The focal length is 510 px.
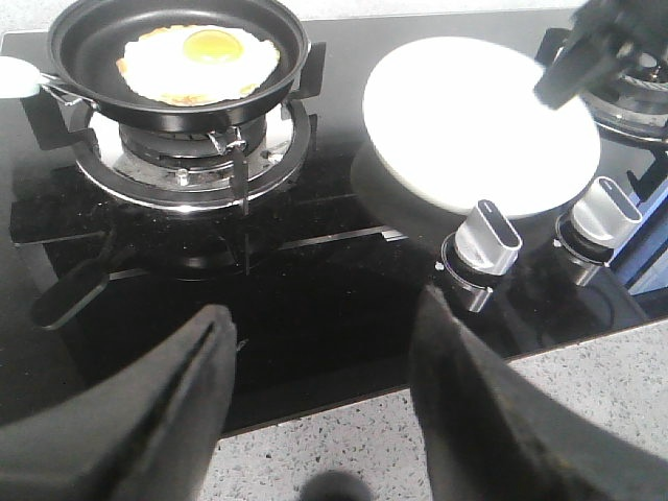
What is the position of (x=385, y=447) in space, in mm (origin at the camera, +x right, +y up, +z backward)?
(26, -113, -264)

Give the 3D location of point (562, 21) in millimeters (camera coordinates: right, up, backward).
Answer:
(275, 250, -626)

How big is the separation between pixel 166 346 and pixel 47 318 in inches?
9.14

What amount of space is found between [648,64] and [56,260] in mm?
541

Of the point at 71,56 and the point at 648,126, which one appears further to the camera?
the point at 648,126

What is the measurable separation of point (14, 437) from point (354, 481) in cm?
21.8

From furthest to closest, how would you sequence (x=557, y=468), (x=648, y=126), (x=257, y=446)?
(x=648, y=126)
(x=257, y=446)
(x=557, y=468)

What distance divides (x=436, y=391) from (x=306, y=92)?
36.0 cm

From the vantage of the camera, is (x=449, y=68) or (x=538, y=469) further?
(x=449, y=68)

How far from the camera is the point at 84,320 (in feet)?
0.941

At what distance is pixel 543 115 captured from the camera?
432 mm

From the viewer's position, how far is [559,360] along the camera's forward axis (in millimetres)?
309

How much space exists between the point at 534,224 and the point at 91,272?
0.303 m

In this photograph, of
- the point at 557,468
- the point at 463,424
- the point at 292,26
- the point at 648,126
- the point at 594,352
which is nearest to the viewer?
the point at 557,468

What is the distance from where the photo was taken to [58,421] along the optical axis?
67 mm

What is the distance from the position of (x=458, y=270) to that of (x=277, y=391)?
5.61 inches

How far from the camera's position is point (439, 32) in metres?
0.572

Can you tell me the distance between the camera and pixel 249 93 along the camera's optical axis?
0.342 metres

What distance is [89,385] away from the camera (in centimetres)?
26.4

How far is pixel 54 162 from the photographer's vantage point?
36.6 centimetres

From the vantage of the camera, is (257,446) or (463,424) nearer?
(463,424)

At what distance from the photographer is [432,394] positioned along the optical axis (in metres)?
0.105

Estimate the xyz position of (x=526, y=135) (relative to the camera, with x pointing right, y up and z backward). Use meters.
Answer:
(0.158, 0.076, -0.423)
